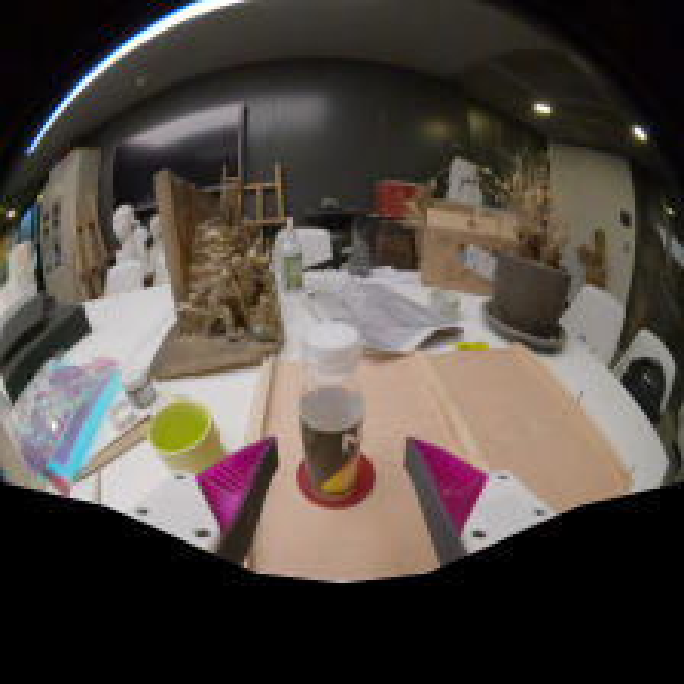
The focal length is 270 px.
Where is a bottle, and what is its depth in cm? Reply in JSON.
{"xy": [331, 401], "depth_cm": 18.2}
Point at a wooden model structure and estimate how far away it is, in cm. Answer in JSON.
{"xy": [224, 291], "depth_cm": 45.4}
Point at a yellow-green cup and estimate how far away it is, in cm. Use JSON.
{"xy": [181, 432], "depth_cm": 26.3}
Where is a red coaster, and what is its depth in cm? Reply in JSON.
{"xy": [367, 474], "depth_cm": 28.1}
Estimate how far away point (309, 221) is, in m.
2.20
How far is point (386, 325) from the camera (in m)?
0.60
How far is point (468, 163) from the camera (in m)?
1.75
